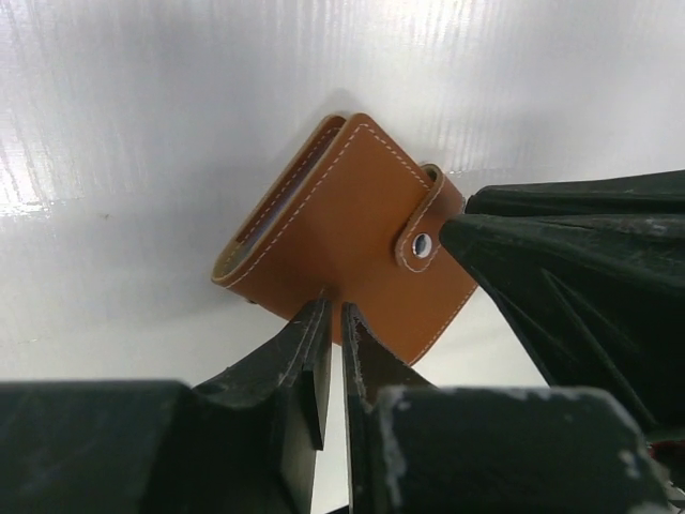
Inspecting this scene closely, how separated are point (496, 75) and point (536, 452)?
16.4 centimetres

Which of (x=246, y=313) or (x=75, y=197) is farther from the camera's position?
(x=246, y=313)

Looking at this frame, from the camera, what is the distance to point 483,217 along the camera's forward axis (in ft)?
0.44

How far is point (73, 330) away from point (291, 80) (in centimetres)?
11.1

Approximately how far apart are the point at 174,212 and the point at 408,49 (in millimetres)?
97

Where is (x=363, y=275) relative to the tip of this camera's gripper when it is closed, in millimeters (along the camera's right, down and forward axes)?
(11, -11, 12)

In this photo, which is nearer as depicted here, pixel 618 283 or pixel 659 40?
pixel 618 283

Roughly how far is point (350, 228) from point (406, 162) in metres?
0.03

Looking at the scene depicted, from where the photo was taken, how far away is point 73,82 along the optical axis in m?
0.11

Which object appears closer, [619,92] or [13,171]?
[13,171]

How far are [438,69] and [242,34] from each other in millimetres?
71

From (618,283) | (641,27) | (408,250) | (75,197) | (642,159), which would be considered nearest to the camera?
(618,283)

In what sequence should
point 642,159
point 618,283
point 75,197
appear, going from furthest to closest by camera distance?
point 642,159 → point 75,197 → point 618,283

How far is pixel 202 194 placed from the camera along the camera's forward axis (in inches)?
5.42

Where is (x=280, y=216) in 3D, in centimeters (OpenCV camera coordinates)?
(-2.2, -1.5, 13.8)

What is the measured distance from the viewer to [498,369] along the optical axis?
0.867 ft

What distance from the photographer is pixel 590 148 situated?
0.20 metres

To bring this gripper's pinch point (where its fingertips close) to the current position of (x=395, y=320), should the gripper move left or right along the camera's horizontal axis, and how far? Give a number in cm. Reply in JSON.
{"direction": "right", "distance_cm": 2.5}

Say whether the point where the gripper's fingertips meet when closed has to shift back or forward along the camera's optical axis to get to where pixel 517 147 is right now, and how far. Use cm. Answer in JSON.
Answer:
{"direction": "forward", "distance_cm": 3.5}

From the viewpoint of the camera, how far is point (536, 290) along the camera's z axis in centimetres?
12.5

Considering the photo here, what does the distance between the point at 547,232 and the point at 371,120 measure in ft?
0.21

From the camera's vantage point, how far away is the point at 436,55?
0.15 meters

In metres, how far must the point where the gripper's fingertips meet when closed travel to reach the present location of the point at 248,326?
0.04

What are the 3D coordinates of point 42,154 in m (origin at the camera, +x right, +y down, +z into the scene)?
(-0.084, -0.029, 0.115)

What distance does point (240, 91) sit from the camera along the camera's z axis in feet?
0.42

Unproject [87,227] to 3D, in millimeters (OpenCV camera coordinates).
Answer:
(-80, -10, 128)

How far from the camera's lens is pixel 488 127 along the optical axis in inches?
6.84
